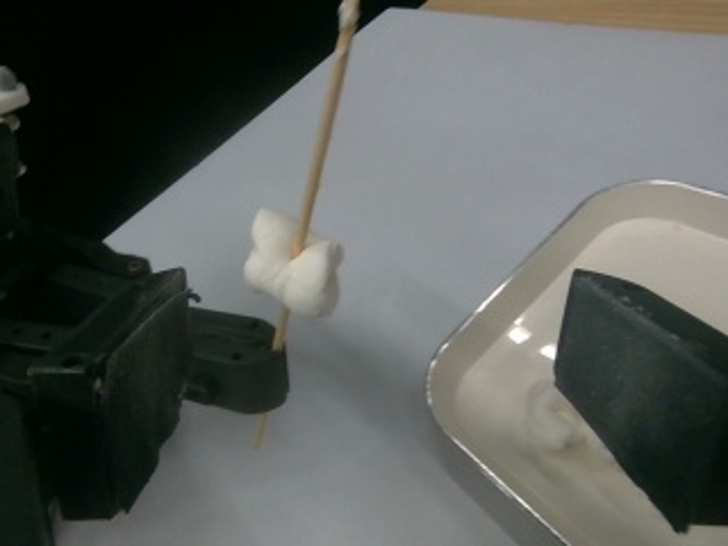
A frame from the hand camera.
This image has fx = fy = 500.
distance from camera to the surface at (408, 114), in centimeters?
36.8 centimeters.
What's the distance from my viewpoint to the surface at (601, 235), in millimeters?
241 millimeters.
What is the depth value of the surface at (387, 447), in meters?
0.216 meters.
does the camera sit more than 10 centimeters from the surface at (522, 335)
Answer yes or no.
Yes.
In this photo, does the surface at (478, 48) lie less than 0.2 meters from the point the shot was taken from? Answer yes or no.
No.
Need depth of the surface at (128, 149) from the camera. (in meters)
0.767 meters.
